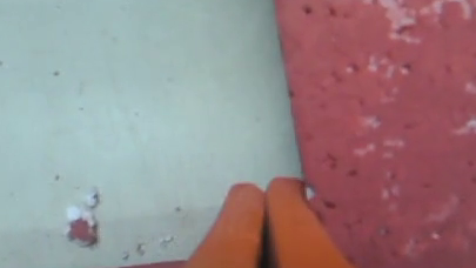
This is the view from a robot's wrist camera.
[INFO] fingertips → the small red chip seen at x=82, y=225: 0.064 meters
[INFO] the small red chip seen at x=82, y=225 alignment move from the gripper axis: 0.050 meters to the left, then 0.023 meters down
